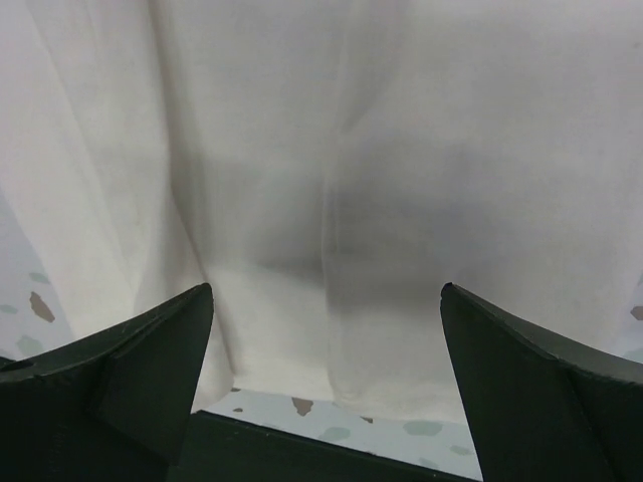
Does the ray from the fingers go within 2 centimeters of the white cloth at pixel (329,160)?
no
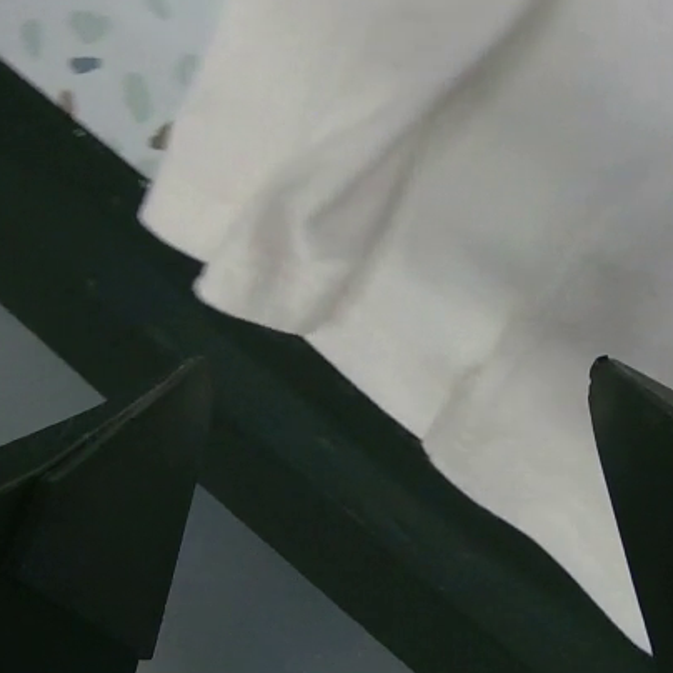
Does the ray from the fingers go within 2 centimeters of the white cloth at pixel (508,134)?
no
